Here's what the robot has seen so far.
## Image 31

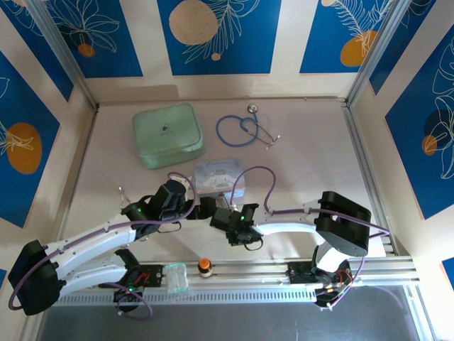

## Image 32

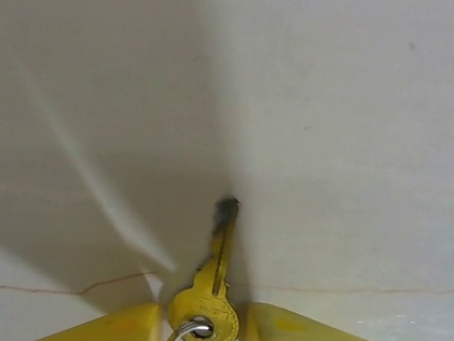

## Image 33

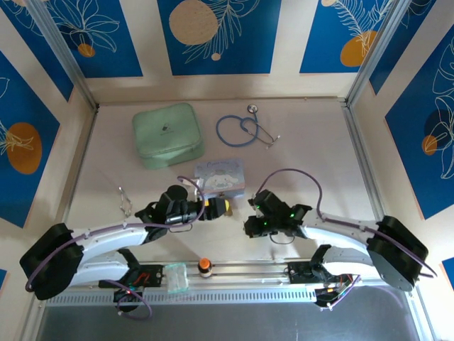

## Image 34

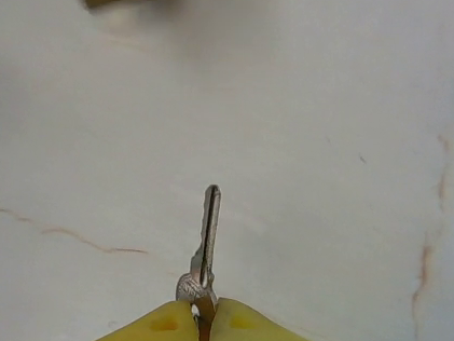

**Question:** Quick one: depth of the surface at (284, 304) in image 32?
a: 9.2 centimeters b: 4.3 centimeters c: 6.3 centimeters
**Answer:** a

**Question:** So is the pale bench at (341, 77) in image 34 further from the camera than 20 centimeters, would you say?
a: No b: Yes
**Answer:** a

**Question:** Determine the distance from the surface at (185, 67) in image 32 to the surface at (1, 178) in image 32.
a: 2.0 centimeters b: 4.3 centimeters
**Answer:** b

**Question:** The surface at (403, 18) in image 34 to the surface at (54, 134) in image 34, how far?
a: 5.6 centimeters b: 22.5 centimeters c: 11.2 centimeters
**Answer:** c

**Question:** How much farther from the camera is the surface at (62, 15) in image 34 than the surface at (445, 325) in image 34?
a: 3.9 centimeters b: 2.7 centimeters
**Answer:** a

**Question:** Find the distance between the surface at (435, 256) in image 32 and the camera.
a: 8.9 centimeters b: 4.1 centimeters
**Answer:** a

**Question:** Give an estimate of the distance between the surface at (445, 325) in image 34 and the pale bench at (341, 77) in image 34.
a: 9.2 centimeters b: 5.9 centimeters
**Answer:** b

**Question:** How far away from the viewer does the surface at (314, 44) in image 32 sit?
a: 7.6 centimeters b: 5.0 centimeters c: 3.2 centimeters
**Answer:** a

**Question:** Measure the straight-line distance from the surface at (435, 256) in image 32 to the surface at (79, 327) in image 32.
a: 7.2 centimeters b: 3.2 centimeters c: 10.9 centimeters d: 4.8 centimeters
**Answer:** a

